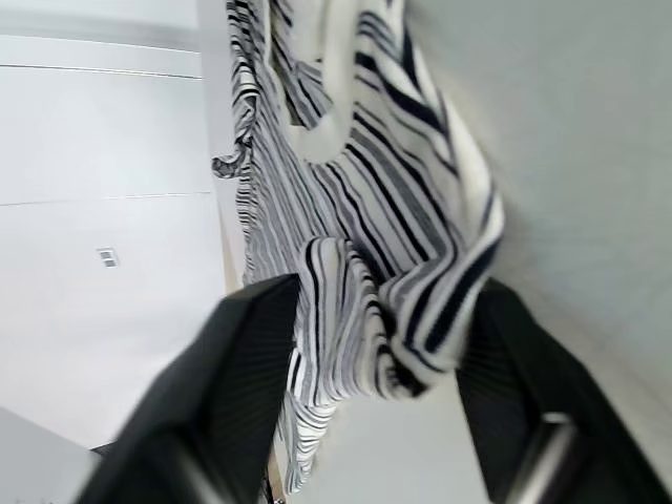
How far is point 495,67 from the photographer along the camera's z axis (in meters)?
0.084

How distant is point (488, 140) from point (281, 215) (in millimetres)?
144

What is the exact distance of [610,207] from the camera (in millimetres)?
68

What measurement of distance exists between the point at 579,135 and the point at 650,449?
72mm

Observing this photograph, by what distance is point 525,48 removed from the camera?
0.251ft

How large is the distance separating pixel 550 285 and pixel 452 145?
0.045 metres

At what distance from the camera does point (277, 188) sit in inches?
8.06

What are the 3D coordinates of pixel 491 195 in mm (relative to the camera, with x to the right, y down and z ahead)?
(37, -19, 82)

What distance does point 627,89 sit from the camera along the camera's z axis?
61 mm

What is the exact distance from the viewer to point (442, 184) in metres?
0.091

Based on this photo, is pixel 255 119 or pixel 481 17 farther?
pixel 255 119

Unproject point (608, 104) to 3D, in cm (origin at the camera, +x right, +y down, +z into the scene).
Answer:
(5.3, -3.4, 6.4)

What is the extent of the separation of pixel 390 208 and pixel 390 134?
0.024 meters

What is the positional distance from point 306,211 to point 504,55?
109 mm

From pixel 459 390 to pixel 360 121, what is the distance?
9.4cm

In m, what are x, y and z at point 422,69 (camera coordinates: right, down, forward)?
(0.022, -0.060, 0.095)

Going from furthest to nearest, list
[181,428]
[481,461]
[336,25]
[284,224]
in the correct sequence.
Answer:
[284,224] > [336,25] > [481,461] > [181,428]

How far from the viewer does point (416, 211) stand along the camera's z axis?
0.096m

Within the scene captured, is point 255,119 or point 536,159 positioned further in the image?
point 255,119

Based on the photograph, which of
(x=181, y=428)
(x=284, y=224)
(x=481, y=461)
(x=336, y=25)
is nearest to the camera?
(x=181, y=428)

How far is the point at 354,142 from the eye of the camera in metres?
0.118

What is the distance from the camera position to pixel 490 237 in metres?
0.081

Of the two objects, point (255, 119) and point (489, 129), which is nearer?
point (489, 129)
